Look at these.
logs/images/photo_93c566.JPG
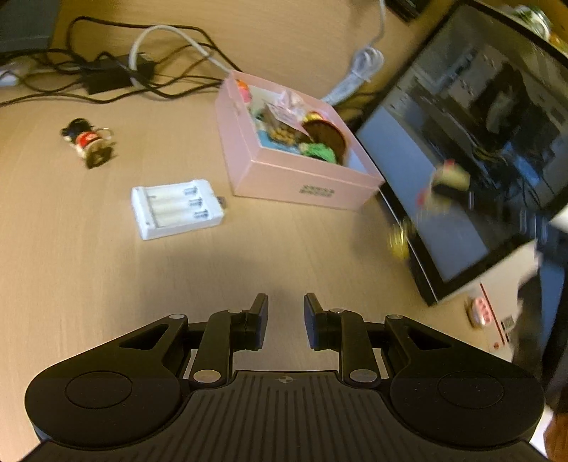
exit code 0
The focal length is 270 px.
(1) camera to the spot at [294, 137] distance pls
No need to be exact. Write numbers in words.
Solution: thirteen inches
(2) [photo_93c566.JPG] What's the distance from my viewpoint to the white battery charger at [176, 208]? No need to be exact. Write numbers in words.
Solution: nine inches
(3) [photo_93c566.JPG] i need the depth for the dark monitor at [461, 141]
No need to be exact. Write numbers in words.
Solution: thirteen inches
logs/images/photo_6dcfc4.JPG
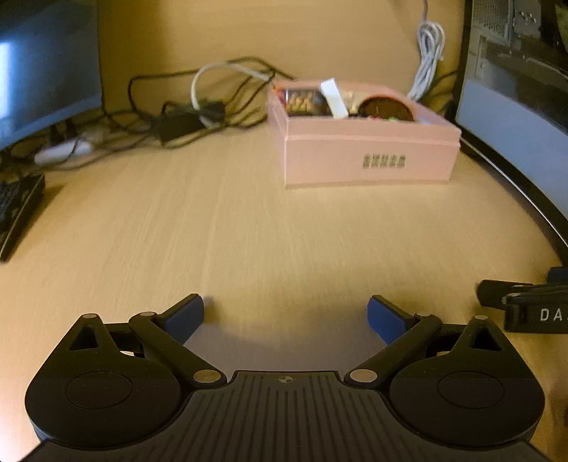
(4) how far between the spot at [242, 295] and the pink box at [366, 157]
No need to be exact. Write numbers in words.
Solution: seven inches
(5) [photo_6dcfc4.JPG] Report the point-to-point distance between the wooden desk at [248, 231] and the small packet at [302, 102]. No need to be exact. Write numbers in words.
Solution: six inches
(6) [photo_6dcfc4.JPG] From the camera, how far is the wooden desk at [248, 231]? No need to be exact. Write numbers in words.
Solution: eight inches
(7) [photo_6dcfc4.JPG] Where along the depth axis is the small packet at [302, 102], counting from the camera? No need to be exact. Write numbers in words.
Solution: eleven inches
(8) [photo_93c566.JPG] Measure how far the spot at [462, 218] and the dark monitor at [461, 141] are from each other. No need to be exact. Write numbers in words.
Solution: five inches
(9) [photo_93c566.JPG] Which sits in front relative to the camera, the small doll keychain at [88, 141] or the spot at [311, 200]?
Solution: the small doll keychain at [88, 141]
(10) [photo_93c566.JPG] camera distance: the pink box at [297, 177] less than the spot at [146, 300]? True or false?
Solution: false
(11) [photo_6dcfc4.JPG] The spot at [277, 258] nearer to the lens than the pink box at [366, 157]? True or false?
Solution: true
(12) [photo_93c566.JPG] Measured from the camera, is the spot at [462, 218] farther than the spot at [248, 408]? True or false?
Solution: true
